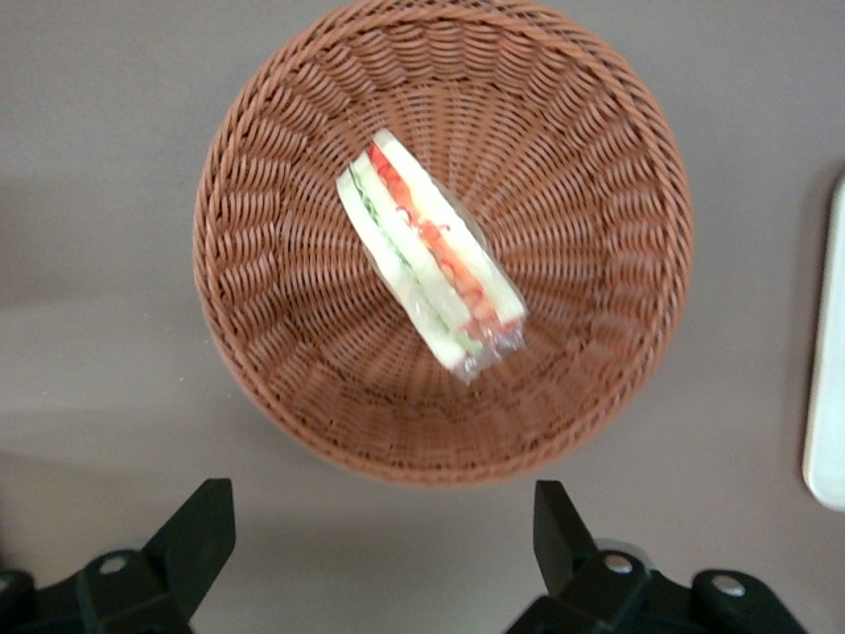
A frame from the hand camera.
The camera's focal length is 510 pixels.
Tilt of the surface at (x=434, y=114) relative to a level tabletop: 3°
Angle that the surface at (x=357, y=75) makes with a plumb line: 28°
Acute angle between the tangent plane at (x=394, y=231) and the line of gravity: 46°
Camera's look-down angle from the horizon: 76°
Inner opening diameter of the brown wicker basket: 10.8 inches
